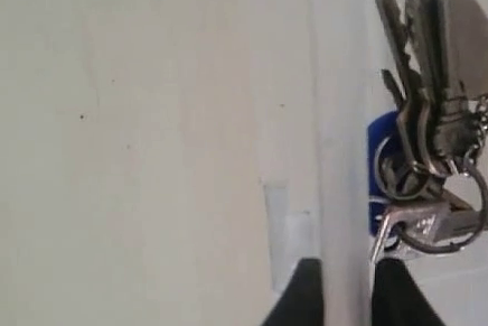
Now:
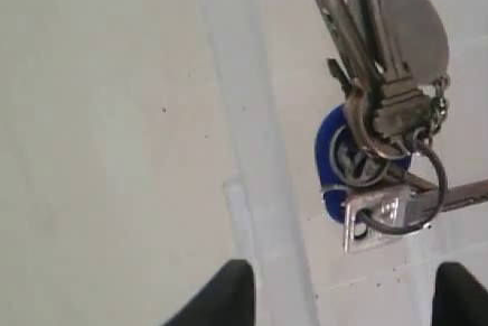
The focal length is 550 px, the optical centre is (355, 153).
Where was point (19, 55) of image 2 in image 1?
out of view
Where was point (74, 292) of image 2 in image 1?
out of view
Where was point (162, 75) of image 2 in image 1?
[77, 81]
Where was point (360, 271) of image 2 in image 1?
hidden
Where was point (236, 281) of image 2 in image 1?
on the gripper
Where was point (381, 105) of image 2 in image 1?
moved
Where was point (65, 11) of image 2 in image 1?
out of view
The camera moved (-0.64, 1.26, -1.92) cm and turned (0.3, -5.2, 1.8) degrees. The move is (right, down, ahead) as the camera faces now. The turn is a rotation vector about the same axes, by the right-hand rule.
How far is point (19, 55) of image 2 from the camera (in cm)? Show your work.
Same point in image 1: out of view, so can't triangulate
Depth by eye ≈ 27.3 cm
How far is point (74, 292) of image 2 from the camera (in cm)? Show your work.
Same point in image 1: out of view, so can't triangulate
Depth by eye ≈ 29.9 cm
